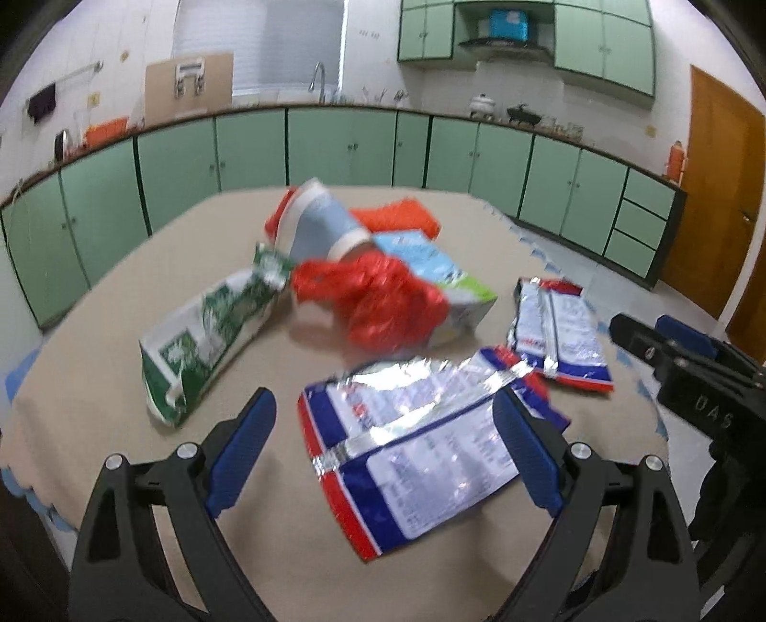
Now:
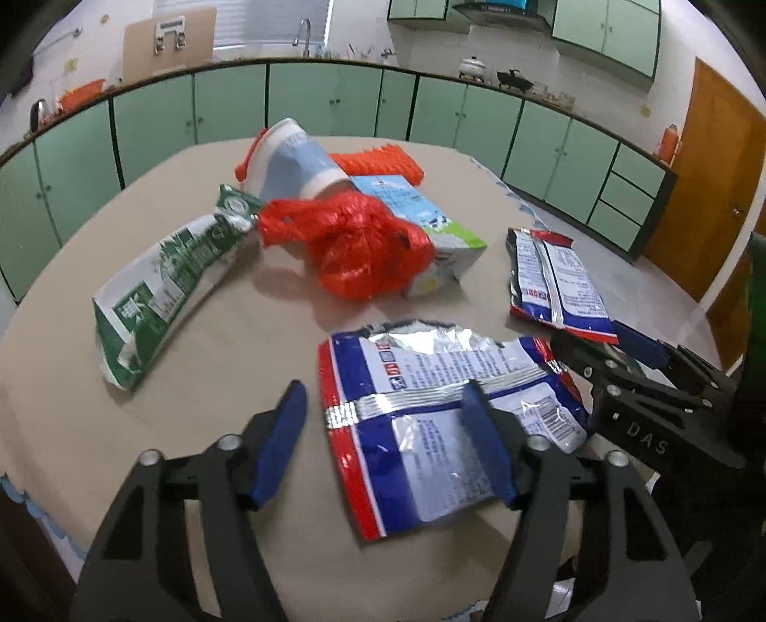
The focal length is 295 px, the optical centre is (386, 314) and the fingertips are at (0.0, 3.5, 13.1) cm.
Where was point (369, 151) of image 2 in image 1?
[389, 207]
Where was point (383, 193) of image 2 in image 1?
[403, 250]
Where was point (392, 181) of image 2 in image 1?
[412, 237]
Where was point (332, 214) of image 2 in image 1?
[358, 275]
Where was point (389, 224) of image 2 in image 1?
[409, 284]
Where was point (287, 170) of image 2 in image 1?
[315, 231]
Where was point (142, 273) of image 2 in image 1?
[185, 322]
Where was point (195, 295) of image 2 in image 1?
[235, 344]
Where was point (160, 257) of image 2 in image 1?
[202, 309]
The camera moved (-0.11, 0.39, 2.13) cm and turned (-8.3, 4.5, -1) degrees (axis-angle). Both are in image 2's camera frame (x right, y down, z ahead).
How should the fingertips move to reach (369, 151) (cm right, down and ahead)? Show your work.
In image 1: (389, 207)
Lens distortion: too large to triangulate
Estimated depth ≈ 27.5 cm
Right of the camera ≈ -1.8 cm
Down from the camera ≈ -17.0 cm
Offset = (right, down, depth) − fingertips = (-1.8, -17.0, 27.5) − (0.0, 3.5, 13.1) = (-1.8, -20.5, 14.4) cm
Between the fingers? no
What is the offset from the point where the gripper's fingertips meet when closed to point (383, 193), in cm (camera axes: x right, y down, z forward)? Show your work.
In image 1: (403, 250)
Lens distortion: too large to triangulate
Estimated depth ≈ 21.3 cm
Right of the camera ≈ -0.2 cm
Down from the camera ≈ -9.3 cm
Offset = (right, down, depth) − fingertips = (-0.2, -9.3, 21.3) − (0.0, 3.5, 13.1) = (-0.2, -12.8, 8.2) cm
Between the fingers? no
